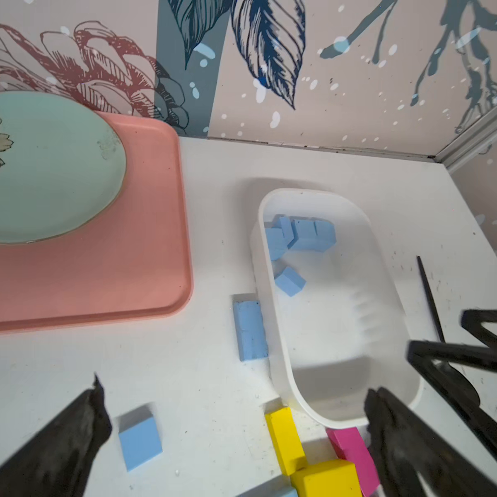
If an object sitting exactly at the photo's centre swapped places with the lone blue cube at (141, 437), which way would that object move, left or right?
Left.
For someone behind the camera facing the same way, is the lone blue cube at (141, 437) on their left-hand side?
Yes.
